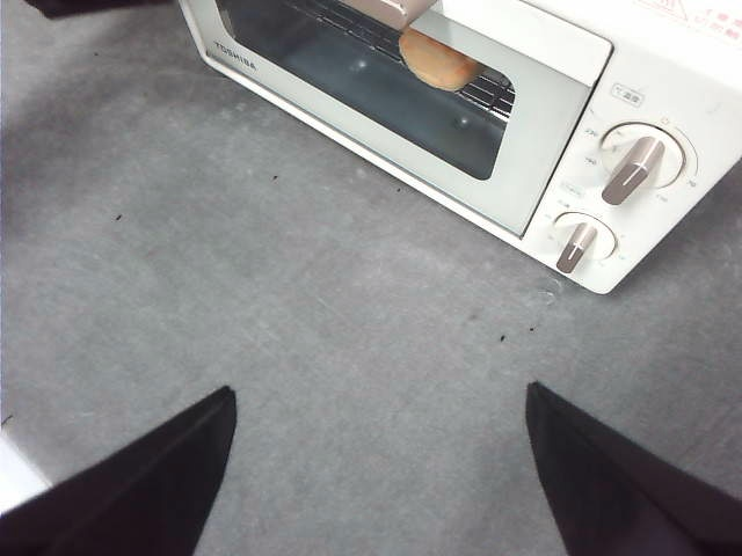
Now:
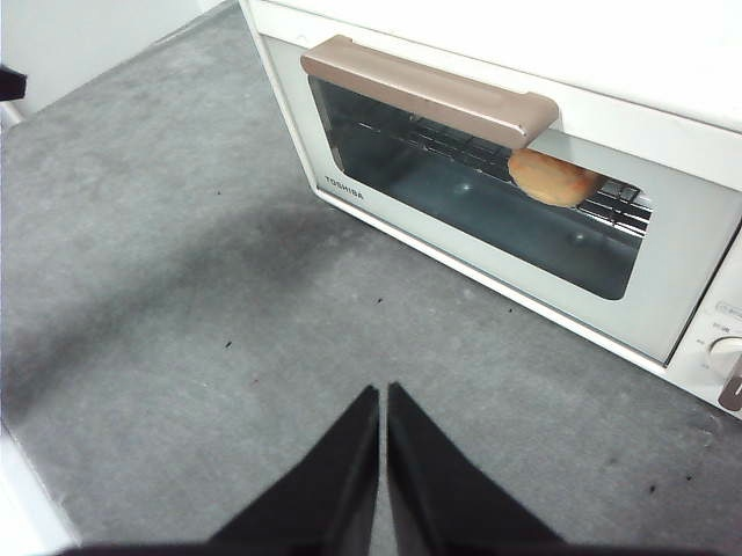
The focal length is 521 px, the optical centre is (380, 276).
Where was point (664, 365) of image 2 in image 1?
[520, 237]
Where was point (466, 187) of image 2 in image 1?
[362, 64]
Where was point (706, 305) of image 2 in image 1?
[553, 184]
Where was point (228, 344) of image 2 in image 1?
[119, 217]
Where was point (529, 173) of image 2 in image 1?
[417, 53]
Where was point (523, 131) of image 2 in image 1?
[404, 11]
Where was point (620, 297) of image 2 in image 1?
[488, 177]
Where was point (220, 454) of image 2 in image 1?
[119, 321]
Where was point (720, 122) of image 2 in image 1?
[571, 17]
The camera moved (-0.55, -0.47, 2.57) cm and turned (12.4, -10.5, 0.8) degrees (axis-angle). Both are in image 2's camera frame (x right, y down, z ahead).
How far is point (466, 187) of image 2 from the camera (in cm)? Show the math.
Same point in image 1: (362, 64)
Lens distortion: small
With the camera's turn undone = (362, 64) rotated by (-12.4, 10.5, -0.8) degrees = (455, 185)
Shift in x = 455 − 466 = -11 px
Pixels from centre = 455 − 380 = 75 px
Depth = (focal length × move right − pixels from centre × move ahead) / shift = (521 × (-0.55) − 75 × 2.57) / (-11) = (-286.55 − 192.75) / (-11) = -479.3 / (-11) = 43.6 cm
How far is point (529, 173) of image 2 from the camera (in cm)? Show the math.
Same point in image 1: (417, 53)
Lens distortion: small
With the camera's turn undone = (417, 53) rotated by (-12.4, 10.5, -0.8) degrees = (508, 172)
Shift in x = 508 − 529 = -21 px
Pixels from centre = 508 − 380 = 128 px
Depth = (focal length × move right − pixels from centre × move ahead) / shift = (521 × (-0.55) − 128 × 2.57) / (-21) = (-286.55 − 328.96) / (-21) = -615.51 / (-21) = 29.3 cm
